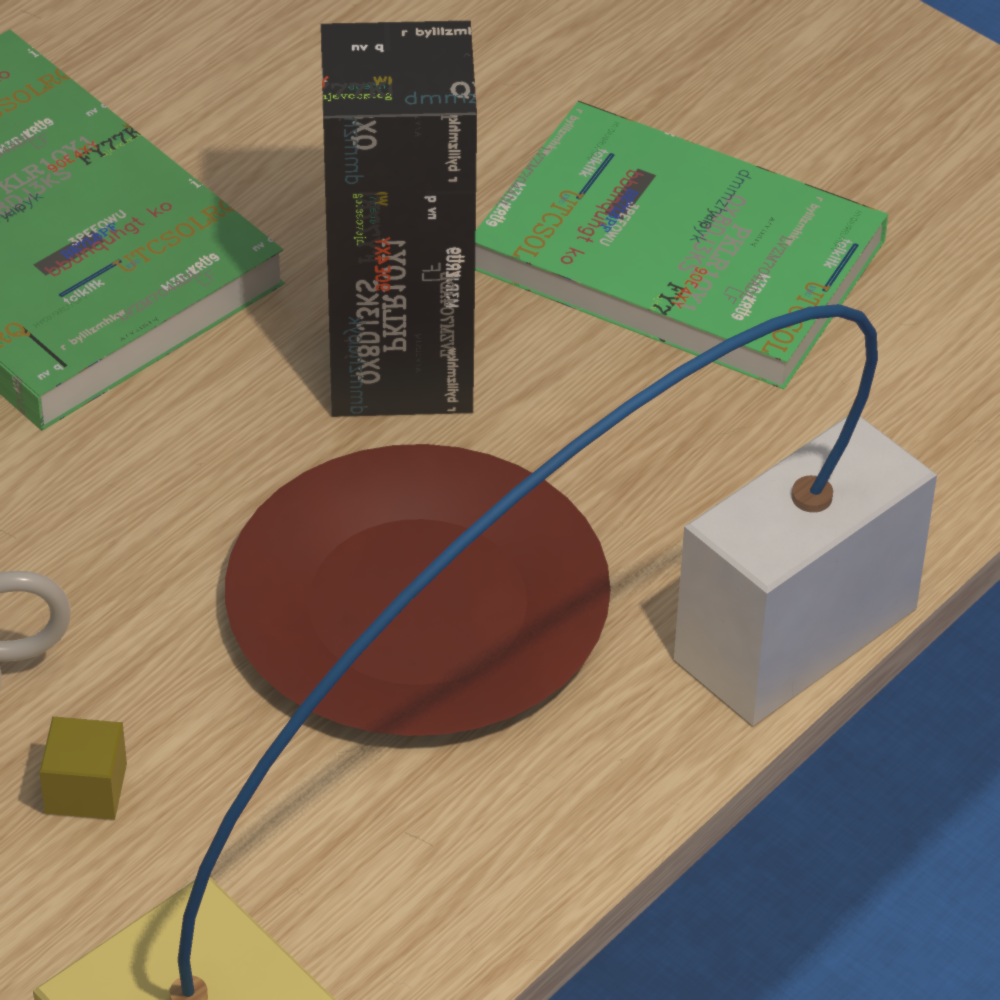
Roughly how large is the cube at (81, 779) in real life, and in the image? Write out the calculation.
Real span ~ 4.6 cm
Opposite edges: (78, 816), (87, 719)
Span in the image = sqrt((87 - 78)**2 + (816 - 719)**2) = 97 px
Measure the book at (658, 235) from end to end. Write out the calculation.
Real span ~ 19.1 cm
Opposite edges: (513, 183), (842, 303)
Span in the image = sqrt((842 - 513)**2 + (303 - 183)**2) = 350 px
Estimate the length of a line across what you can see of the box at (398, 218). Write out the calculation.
Real span ~ 7.3 cm
Opposite edges: (326, 220), (475, 216)
Span in the image = sqrt((475 - 326)**2 + (220 - 216)**2) = 149 px
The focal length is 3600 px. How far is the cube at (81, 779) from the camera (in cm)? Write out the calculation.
Depth = focal length * real span / span in the image = 3600 * 4.6 / 97 = 170.7 cm
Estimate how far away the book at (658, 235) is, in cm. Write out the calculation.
Depth = focal length * real span / span in the image = 3600 * 19.1 / 350 = 196.5 cm
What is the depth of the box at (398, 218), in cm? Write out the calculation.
Depth = focal length * real span / span in the image = 3600 * 7.3 / 149 = 176.4 cm
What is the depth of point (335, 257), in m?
1.78
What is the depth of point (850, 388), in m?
1.89
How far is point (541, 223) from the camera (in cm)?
193.5
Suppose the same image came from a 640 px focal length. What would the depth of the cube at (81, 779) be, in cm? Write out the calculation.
Depth = focal length * real span / span in the image = 640 * 4.6 / 97 = 30.4 cm
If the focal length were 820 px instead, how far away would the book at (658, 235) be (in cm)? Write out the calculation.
Depth = focal length * real span / span in the image = 820 * 19.1 / 350 = 44.7 cm
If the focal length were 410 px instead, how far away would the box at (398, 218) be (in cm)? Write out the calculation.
Depth = focal length * real span / span in the image = 410 * 7.3 / 149 = 20.1 cm
